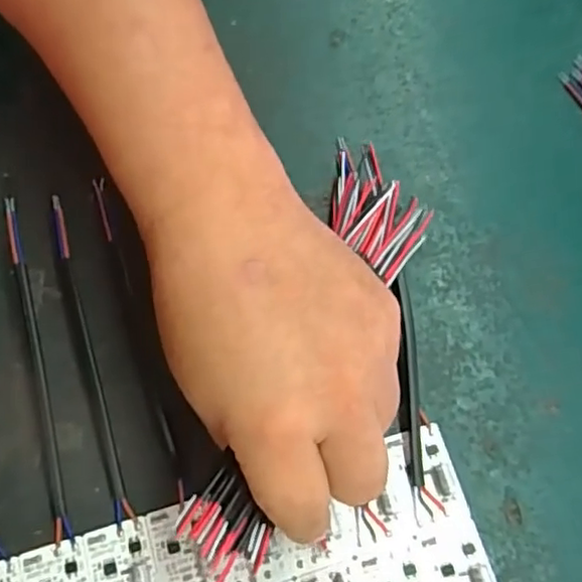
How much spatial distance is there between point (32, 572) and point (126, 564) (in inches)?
1.43

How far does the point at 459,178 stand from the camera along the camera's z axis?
315mm

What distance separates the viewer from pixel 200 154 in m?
0.21

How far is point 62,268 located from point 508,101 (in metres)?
0.24

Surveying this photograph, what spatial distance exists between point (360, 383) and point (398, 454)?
0.264ft

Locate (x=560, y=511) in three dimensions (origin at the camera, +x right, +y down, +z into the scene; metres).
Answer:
(0.112, 0.091, 0.272)

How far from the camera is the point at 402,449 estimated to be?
27.5 centimetres

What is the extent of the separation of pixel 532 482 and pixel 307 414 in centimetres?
13.0

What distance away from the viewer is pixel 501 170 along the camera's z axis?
0.32 metres

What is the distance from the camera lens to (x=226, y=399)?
202 mm

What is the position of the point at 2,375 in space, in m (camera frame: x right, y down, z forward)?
(-0.126, 0.036, 0.278)

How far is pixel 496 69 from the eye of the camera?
1.109 feet

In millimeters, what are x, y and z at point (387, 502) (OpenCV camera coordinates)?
(39, 85, 263)

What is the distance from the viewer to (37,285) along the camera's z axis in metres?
0.29

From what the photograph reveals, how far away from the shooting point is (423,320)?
0.961 ft

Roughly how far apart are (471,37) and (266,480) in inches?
10.32

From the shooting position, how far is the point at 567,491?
274 mm

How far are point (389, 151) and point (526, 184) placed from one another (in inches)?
2.74
